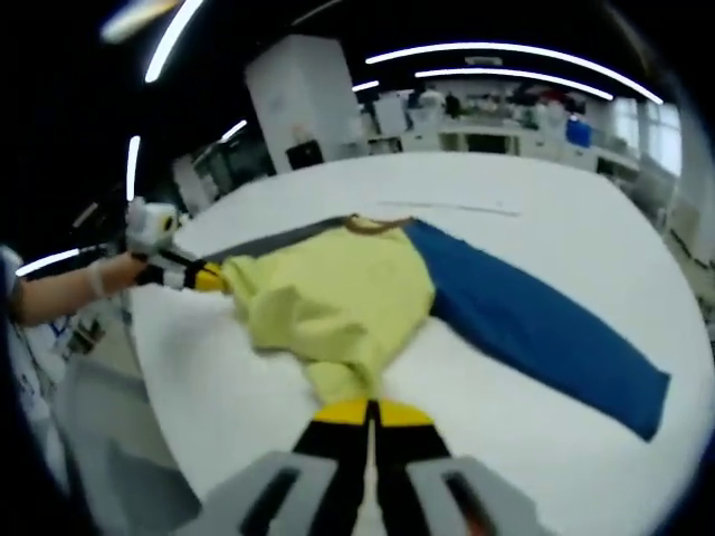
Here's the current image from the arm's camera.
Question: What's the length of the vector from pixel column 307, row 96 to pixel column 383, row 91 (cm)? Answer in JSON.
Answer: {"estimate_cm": 299.9}

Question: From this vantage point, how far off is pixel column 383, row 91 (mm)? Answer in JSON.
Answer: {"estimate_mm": 3785}

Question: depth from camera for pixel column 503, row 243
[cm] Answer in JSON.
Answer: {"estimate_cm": 29.2}

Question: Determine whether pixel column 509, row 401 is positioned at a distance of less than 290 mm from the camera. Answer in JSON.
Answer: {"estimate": true}

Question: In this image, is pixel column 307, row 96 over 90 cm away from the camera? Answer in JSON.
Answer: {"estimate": true}

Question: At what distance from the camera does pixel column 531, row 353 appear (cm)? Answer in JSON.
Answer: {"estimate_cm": 16.3}

